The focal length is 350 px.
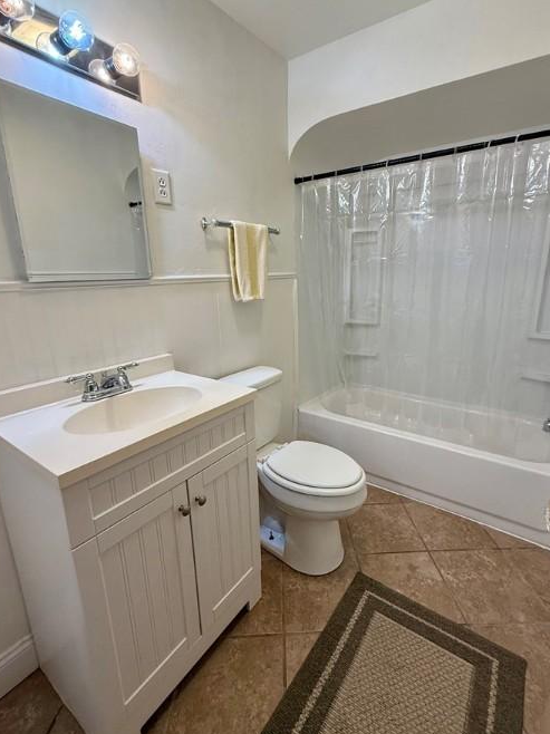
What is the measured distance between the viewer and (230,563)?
3.99 feet

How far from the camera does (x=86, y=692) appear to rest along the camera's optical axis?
95 cm

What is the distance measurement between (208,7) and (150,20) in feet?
1.09

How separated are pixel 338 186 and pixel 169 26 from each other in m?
1.10

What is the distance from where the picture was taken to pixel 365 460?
82.7 inches

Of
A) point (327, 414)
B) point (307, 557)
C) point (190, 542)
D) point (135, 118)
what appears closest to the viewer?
point (190, 542)

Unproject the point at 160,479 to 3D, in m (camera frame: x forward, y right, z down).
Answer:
(0.94, -0.30, 0.29)

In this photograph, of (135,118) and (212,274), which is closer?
(135,118)

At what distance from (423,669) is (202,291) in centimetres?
161

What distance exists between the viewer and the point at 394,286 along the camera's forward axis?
2.11m

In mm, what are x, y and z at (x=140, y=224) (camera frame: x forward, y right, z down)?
(1299, -496, -530)

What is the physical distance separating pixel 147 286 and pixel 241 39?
4.04ft

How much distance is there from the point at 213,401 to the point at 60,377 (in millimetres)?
511

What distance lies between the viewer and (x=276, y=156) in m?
1.84

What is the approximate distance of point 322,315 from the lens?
233 cm

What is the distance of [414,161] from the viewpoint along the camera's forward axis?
70.2 inches

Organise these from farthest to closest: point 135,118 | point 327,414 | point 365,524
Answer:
point 327,414
point 365,524
point 135,118

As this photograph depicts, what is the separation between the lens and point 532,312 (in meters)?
1.77

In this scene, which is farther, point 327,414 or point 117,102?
point 327,414

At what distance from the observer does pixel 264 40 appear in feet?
5.31

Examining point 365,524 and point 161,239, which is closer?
point 161,239

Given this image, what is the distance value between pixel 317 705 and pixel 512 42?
7.69ft

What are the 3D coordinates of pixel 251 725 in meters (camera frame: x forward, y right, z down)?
(1.05, -0.06, 1.03)
